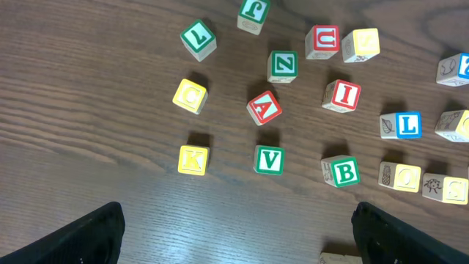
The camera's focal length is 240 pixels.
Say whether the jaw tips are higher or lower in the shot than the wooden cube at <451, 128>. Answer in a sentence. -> In the shot, the jaw tips appear lower than the wooden cube at <451, 128>.
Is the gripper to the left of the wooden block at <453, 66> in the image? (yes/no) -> Yes
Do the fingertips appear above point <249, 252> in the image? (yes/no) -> Yes.
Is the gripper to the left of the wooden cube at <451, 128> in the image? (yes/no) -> Yes
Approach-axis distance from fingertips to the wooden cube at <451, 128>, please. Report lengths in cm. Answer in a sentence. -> Depth-wise, along the approach, the wooden cube at <451, 128> lies in front of the fingers by 18.6 centimetres.
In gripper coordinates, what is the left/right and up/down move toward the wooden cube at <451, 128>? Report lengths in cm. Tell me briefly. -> Shift 25.9 centimetres right and 4.8 centimetres down.
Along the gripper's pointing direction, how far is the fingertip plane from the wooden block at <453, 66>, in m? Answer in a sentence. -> Measured along the approach axis, the fingertips are short of the wooden block at <453, 66> by 0.222 metres.
